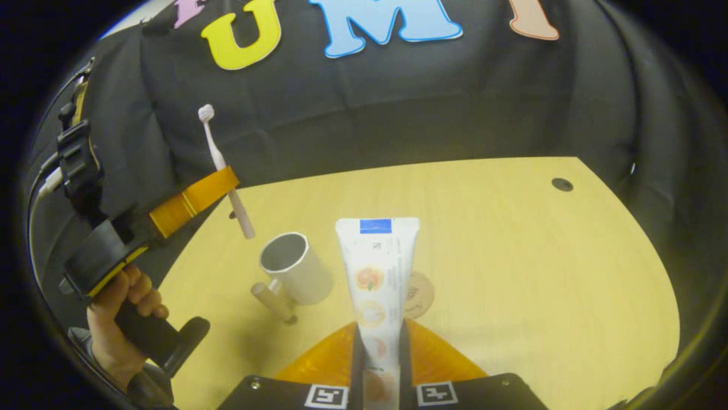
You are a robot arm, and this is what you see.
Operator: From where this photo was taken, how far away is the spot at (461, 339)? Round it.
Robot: 0.22 metres
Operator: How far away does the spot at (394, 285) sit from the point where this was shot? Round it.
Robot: 0.10 metres
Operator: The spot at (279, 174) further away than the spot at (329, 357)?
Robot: Yes
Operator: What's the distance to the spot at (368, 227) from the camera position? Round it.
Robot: 0.10 metres
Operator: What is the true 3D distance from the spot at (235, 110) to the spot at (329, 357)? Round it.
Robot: 0.82 metres
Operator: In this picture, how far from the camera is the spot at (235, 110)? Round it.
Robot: 0.65 metres
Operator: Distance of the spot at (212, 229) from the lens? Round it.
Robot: 0.59 metres
